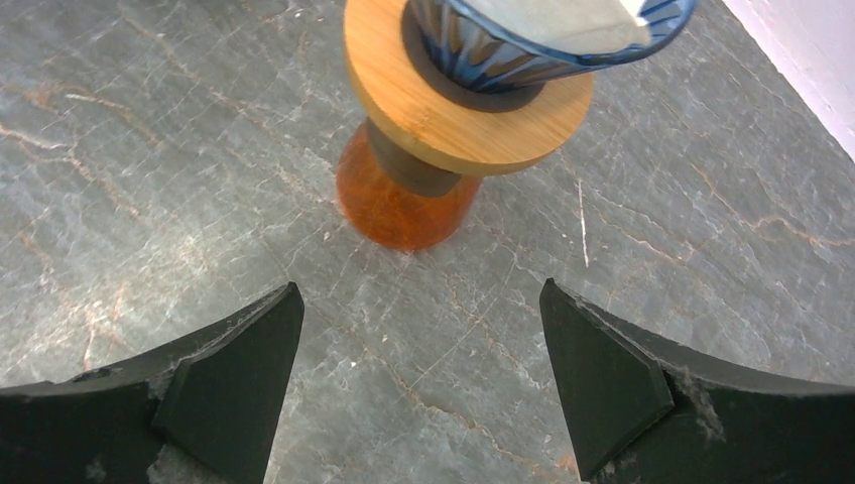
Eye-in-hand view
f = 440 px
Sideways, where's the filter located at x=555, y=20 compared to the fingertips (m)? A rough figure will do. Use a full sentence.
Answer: Relative to the jaws, the side-to-side position of the filter located at x=555, y=20 is 0.03 metres to the right.
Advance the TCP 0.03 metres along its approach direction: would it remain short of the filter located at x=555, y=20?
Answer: No.
